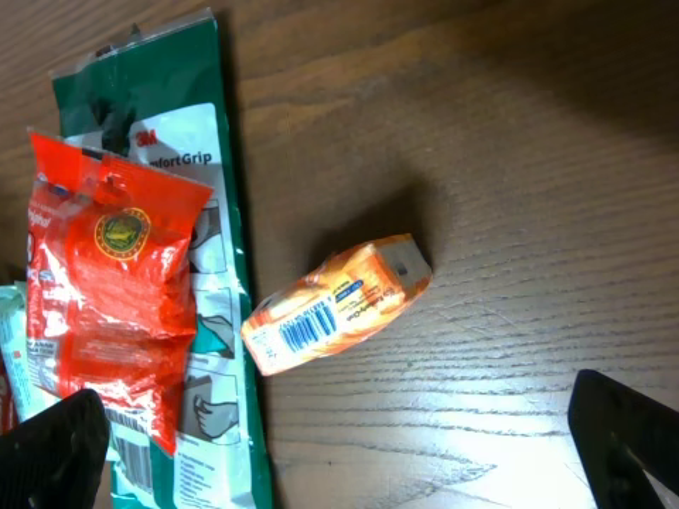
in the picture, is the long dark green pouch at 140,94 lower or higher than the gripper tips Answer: higher
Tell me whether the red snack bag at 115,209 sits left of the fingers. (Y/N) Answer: Y
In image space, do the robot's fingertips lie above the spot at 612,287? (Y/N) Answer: N
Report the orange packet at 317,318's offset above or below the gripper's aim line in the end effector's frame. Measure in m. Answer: down 0.026 meters
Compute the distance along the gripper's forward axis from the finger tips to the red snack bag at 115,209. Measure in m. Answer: about 0.139 meters
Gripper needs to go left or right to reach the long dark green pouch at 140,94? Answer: left
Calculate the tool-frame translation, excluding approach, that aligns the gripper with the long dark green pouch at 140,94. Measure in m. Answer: left 0.103 meters; up 0.046 meters
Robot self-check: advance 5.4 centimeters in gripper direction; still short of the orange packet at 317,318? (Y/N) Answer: Y
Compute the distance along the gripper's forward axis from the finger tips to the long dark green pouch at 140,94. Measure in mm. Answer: about 192 millimeters
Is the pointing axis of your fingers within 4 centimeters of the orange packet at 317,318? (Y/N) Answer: Y
